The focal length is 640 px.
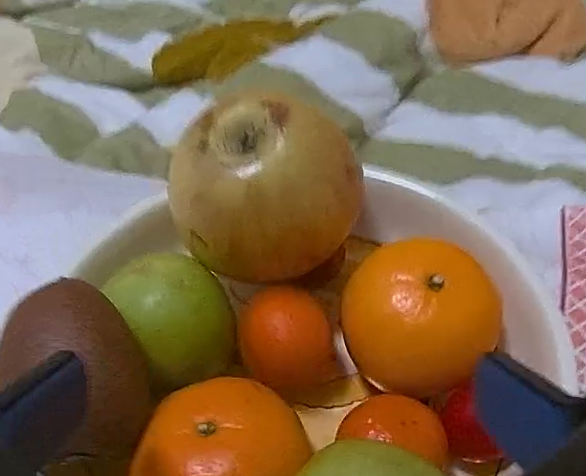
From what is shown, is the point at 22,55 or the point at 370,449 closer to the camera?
the point at 370,449

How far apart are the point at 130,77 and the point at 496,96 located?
0.41 m

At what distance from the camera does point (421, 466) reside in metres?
0.16

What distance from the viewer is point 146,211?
0.27m

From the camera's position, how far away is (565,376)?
206 mm

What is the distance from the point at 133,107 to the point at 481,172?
0.38m

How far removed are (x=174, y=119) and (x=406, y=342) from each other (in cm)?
43.6

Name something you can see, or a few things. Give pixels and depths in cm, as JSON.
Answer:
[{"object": "bowl", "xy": [532, 280], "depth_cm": 23.2}]

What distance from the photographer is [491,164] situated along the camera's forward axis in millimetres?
594

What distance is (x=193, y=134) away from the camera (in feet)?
0.75

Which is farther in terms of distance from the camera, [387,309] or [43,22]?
[43,22]

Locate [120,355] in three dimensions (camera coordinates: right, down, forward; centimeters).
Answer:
(-5.2, 3.6, 18.8)

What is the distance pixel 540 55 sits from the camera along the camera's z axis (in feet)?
2.32

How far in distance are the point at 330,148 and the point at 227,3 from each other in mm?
657

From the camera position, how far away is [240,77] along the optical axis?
61.3 cm

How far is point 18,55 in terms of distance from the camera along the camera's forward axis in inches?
28.88

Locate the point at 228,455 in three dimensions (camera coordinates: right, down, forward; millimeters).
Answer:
(-18, 63, 180)

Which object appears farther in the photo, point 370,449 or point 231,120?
point 231,120
